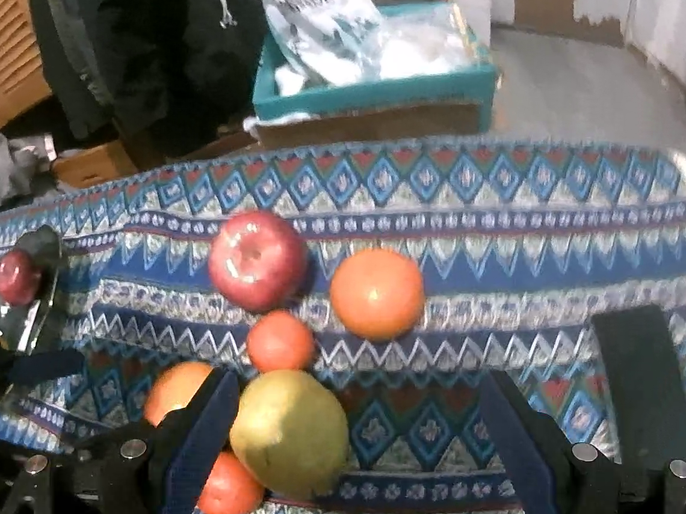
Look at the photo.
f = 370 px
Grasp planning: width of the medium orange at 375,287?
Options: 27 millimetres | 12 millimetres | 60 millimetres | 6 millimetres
60 millimetres
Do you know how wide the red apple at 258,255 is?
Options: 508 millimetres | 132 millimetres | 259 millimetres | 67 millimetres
67 millimetres
